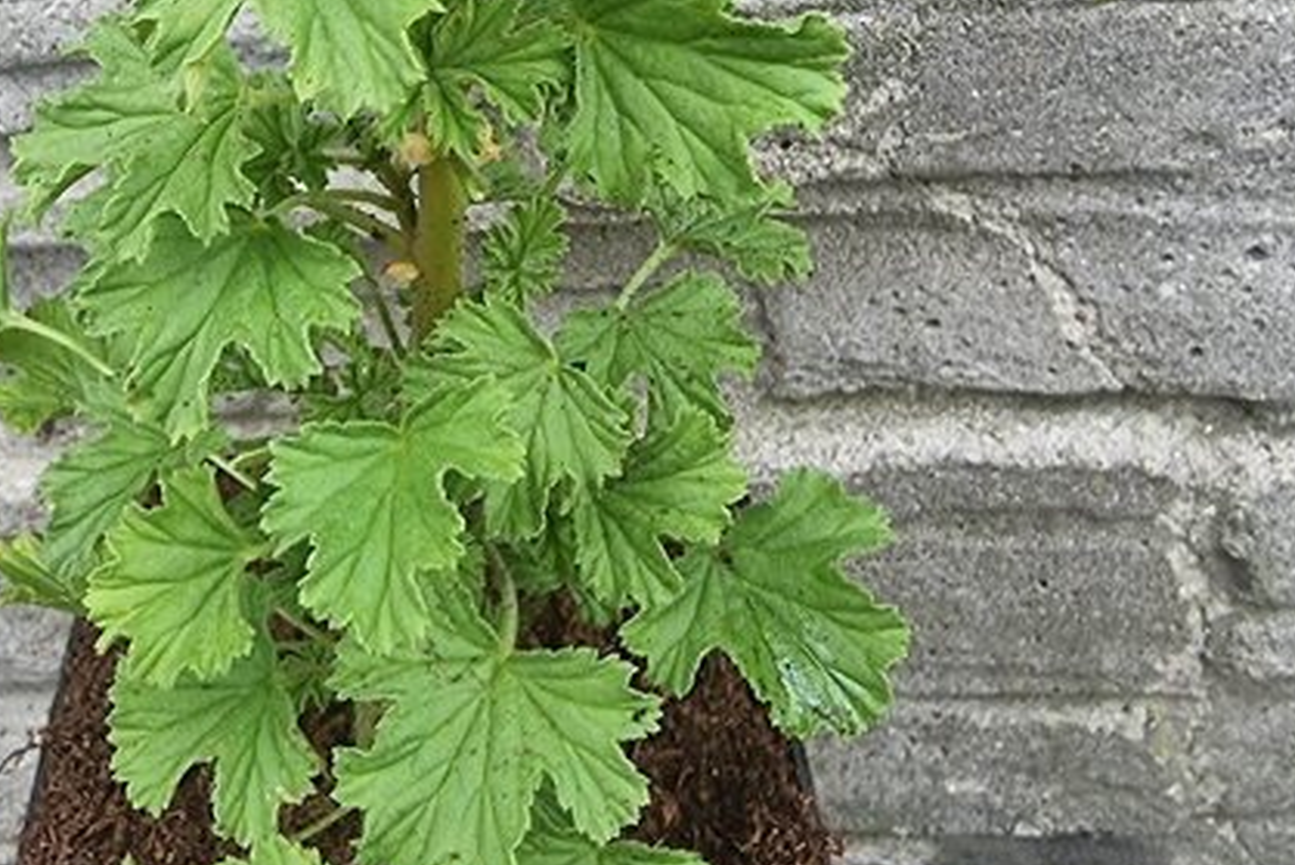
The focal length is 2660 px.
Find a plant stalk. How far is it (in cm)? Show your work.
Pixel: (438, 243)
Endpoints: (419, 342), (444, 153)
Size in pixels = sqrt((444 - 419)^2 + (342 - 153)^2) = 191 px
Physical size: about 2.6 cm
Depth = focal length * physical size / size in pixels = 2660 * 2.6 / 191 = 36.2 cm
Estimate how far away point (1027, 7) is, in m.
0.45
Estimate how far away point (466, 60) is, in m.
0.32
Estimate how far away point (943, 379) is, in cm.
48.9
